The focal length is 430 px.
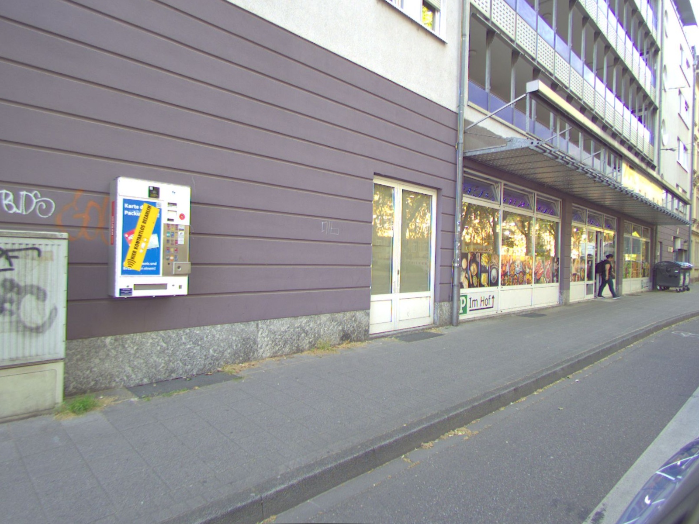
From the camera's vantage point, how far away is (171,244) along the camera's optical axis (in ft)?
13.2

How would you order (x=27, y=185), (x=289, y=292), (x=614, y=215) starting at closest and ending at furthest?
1. (x=27, y=185)
2. (x=289, y=292)
3. (x=614, y=215)

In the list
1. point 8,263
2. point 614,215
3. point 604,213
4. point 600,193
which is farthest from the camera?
point 614,215

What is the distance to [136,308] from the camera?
13.2 ft

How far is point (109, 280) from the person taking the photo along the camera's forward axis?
12.6 ft

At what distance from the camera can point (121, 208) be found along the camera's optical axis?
368 cm

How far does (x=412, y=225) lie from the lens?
757 cm

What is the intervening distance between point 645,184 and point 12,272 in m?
16.3

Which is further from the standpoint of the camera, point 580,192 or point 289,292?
point 580,192

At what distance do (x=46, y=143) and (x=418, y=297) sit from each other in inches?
231

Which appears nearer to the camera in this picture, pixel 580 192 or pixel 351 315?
pixel 351 315

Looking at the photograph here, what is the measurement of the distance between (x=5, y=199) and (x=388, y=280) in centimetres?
521

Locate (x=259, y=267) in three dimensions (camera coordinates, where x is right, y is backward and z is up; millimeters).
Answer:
(-1069, -5080, -64)

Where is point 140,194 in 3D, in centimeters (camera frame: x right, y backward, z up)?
(-189, -379, 58)

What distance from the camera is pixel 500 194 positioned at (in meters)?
10.0

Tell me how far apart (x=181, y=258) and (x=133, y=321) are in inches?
28.8

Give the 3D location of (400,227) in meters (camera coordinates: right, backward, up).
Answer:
(0.84, -7.28, 0.55)

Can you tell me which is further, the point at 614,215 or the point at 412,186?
the point at 614,215

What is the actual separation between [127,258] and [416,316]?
5114 millimetres

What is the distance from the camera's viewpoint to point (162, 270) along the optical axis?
13.0ft

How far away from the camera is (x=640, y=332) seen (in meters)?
8.96

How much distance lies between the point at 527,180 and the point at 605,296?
24.1 ft

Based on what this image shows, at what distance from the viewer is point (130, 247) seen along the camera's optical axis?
12.2 feet
